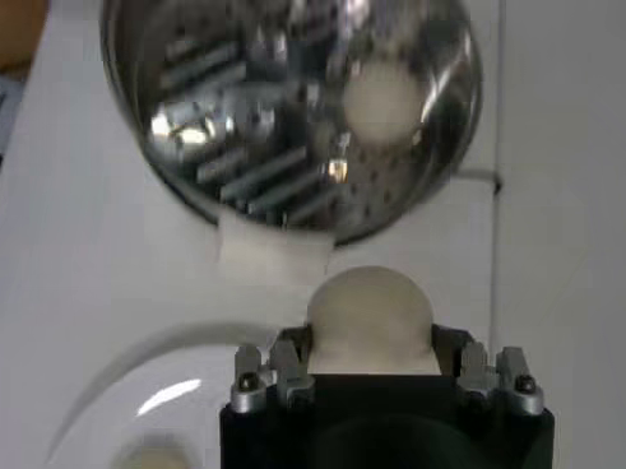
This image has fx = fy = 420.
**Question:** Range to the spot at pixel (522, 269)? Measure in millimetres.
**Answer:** 417 millimetres.

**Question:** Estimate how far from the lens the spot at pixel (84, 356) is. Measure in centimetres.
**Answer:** 43.0 centimetres.

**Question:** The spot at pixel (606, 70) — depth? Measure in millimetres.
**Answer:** 427 millimetres.

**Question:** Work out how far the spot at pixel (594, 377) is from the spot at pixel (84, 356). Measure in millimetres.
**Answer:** 496 millimetres.

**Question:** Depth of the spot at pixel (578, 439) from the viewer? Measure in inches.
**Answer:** 14.5 inches.

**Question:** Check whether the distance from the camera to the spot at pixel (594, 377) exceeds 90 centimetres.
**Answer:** No.

